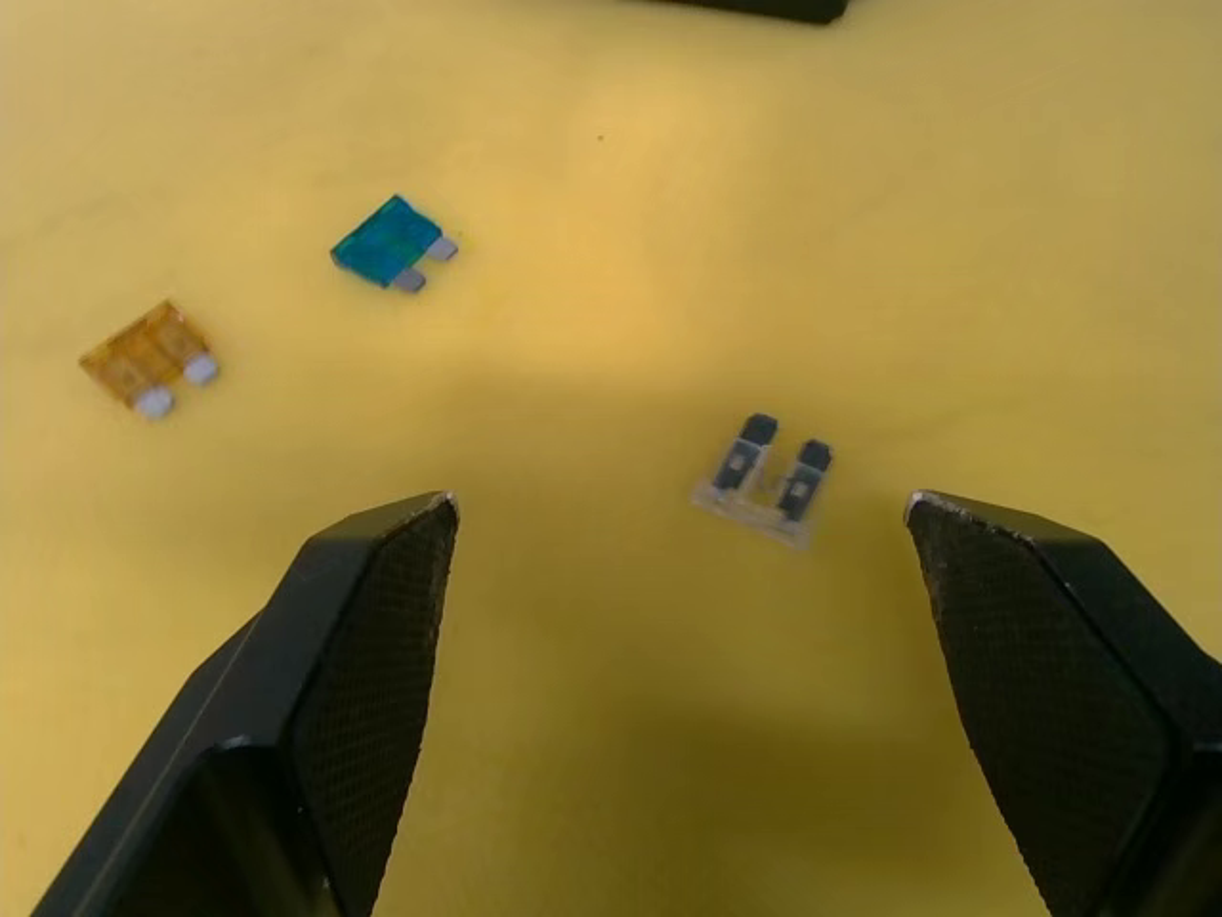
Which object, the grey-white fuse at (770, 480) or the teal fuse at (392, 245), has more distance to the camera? Farther: the teal fuse
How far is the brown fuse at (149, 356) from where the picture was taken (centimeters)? 13.6cm, roughly.
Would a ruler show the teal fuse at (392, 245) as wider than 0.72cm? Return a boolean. True
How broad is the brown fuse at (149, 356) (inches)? Looks like 0.8in.
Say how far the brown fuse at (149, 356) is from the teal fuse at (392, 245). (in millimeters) I get 49mm.
